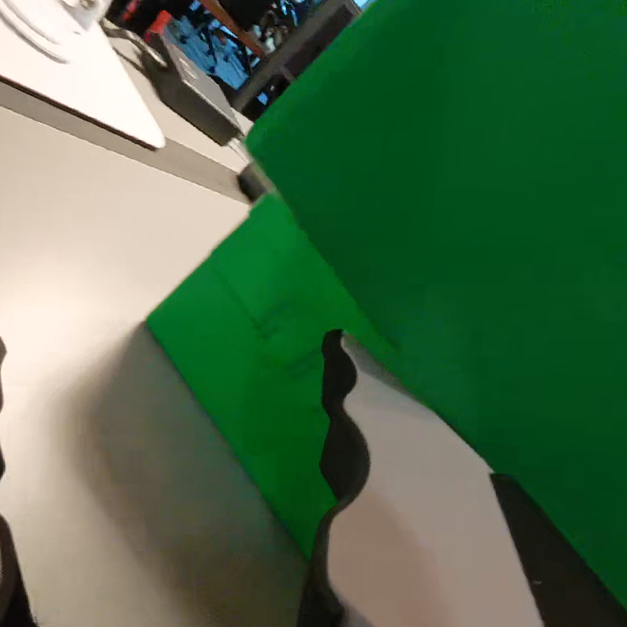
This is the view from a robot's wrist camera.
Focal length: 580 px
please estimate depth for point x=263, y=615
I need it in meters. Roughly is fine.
0.23 meters
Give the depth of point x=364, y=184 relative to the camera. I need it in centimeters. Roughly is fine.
10 centimeters
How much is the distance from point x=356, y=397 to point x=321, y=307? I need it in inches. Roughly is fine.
6 inches
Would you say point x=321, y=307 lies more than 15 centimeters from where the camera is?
yes
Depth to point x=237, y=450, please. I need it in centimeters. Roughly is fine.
28 centimeters
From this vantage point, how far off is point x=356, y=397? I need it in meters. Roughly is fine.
0.11 meters
